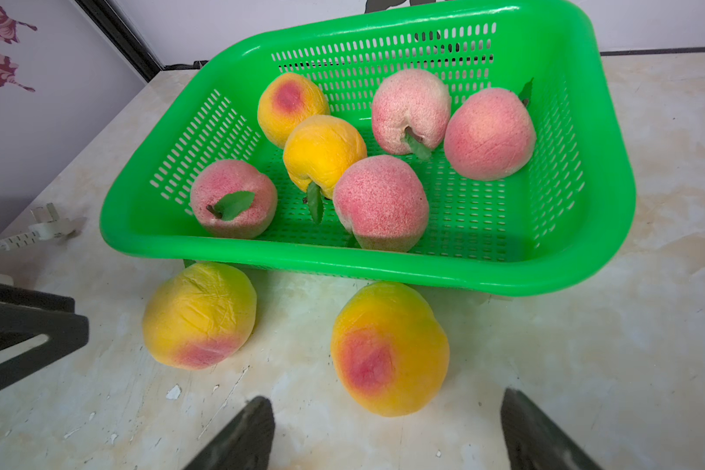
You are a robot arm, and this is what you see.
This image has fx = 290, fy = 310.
**How much up or down, in end-effector terms, separates the jaws' aim from the pink peach at (379, 199) (centimeters)? Round it.**
up: 2 cm

**What distance along the pointing axis separates the jaws from the yellow peach at (388, 335) (centimeters)? Round it.**
7 cm

**Along the approach vector, what's the offset from the TCP to the pink peach at (379, 199) (centimeters)? Round it.**
14 cm

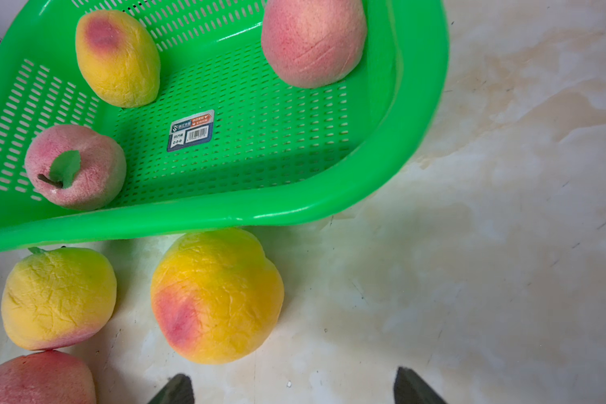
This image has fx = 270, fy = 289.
**How much up or down, in end-effector terms, separates the jaws' aim from the green basket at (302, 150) (centimeters)? Round it.**
up: 5 cm

**What distance along the pointing axis separates the jaws from the green basket (centimeters)? Round it.**
17 cm

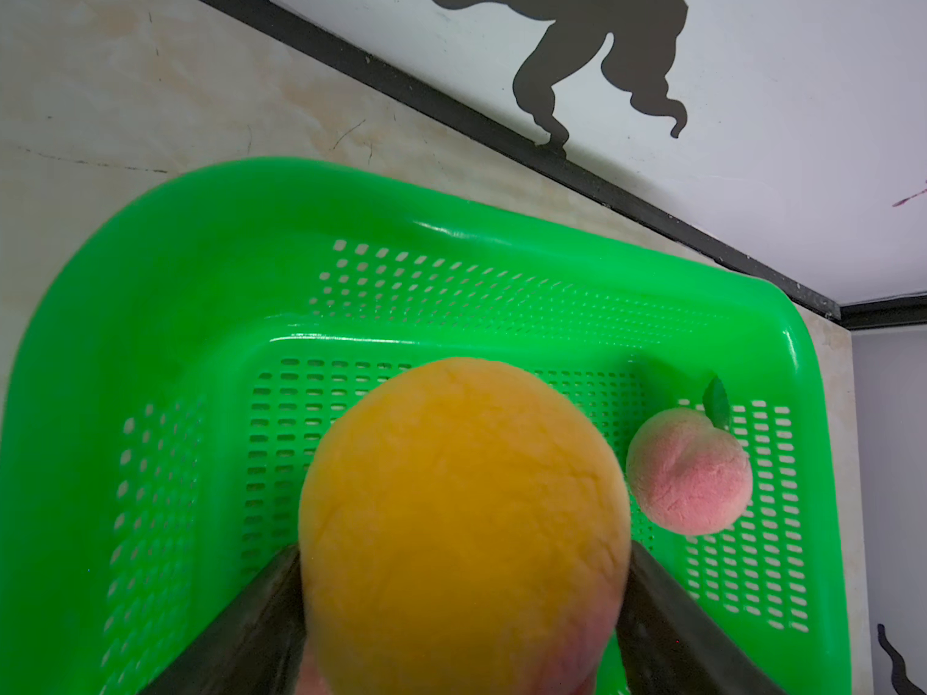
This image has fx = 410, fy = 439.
**How much up or down, in end-effector terms, separates the jaws' aim from the wrinkled yellow-orange peach at (465, 498) (centimeters)? Round it.**
up: 3 cm

**What distance along the pointing axis separates the jaws from the green basket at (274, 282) (centimeters)? Round it.**
8 cm

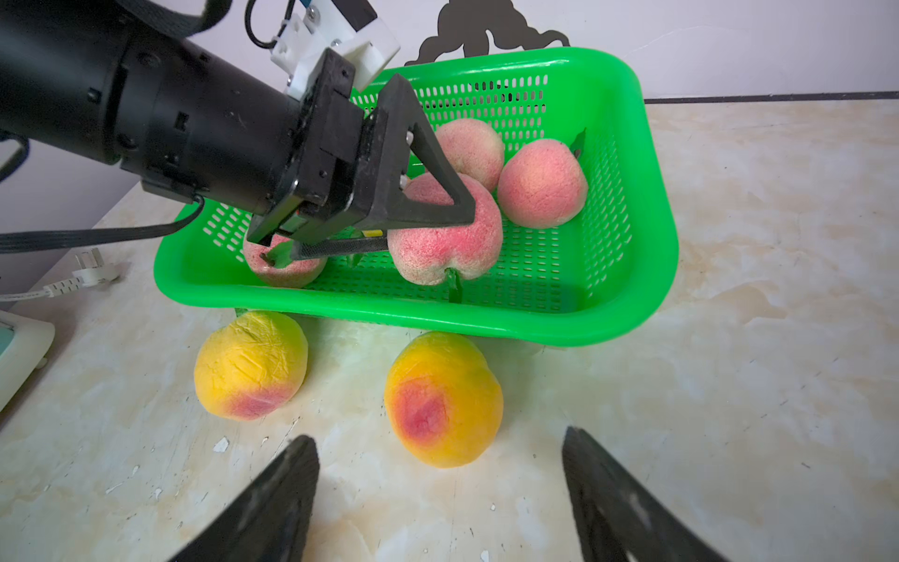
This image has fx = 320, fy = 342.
**What distance along the pointing axis separates the jaws from the green basket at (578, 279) (centimeters)? Round it.**
18 cm

